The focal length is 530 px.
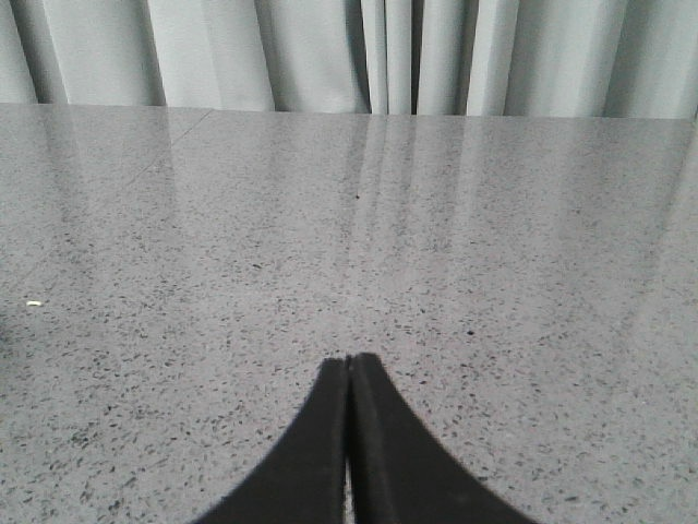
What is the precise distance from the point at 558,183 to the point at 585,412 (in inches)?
10.37

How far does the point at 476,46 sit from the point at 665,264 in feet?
1.253

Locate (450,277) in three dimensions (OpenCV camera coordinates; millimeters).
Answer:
(56, 16, 305)

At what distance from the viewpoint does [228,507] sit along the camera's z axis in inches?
2.54

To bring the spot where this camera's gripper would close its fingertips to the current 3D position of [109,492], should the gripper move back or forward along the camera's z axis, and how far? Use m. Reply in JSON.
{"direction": "forward", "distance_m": 0.063}

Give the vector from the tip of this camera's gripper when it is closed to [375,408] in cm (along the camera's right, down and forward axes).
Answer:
(0.3, -0.6, -2.8)

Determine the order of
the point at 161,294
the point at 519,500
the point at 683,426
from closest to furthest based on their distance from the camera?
the point at 519,500, the point at 683,426, the point at 161,294

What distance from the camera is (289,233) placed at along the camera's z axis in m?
0.352

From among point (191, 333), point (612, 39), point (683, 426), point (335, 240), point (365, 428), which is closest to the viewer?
point (365, 428)

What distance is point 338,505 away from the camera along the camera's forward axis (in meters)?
0.064

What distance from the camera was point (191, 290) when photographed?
288 mm

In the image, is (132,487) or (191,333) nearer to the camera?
(132,487)

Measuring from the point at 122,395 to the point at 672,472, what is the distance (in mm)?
210

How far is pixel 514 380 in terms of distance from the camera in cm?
23.1

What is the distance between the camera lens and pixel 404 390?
22.4 cm

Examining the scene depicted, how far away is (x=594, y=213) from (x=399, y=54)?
1.103ft

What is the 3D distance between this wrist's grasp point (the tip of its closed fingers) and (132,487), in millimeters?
111

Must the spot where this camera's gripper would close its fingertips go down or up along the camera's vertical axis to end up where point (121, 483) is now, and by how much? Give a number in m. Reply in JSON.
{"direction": "down", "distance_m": 0.047}

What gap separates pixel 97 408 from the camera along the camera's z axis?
21.3cm

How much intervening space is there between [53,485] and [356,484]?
143 mm

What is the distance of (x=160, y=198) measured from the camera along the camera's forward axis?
1.309ft

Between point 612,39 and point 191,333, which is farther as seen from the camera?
point 612,39

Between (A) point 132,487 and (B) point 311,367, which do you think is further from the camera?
(B) point 311,367

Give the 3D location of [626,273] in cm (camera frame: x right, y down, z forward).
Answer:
(15.8, 1.3, 31.1)

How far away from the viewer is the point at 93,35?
2.024 ft

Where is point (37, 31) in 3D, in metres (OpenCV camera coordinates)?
(-0.371, -0.258, 0.633)
